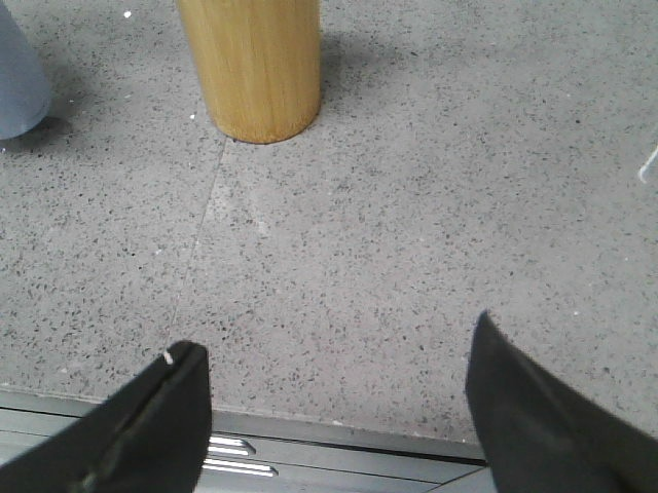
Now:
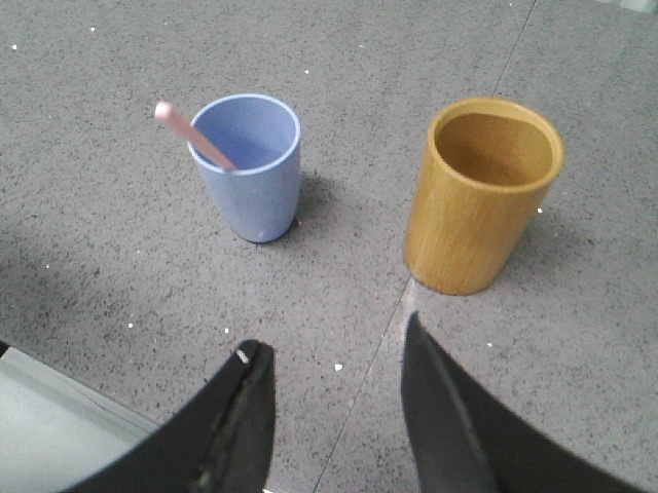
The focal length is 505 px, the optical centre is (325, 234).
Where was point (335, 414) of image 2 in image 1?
[163, 301]
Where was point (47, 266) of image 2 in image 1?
out of view
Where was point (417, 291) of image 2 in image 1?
[238, 148]
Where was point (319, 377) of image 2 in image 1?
[136, 269]
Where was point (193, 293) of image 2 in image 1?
out of view
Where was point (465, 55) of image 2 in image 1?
out of view
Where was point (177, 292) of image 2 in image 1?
out of view
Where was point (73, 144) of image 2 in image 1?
out of view
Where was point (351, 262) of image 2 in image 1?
[154, 138]
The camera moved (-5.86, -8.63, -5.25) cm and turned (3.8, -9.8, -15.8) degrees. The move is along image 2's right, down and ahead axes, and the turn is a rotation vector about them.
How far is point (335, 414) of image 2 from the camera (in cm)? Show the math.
Match in image 1: (163, 301)
Lens distortion: small
Corrected for the turn = (163, 301) rotated by (-3.8, 9.8, 15.8) degrees = (236, 298)
Disparity in y = 298 − 414 = -116 px
Pixels from centre = 298 − 234 = 64 px
Depth = (focal length × move down − pixels from centre × move ahead) / disparity = (505 × (-8.63) − 64 × (-5.25)) / (-116) = (-4358.15 − (-336)) / (-116) = -4022.15 / (-116) = 34.7 cm
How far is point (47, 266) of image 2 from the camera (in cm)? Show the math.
Match in image 1: out of view, so can't triangulate
Depth by eye ≈ 41.9 cm
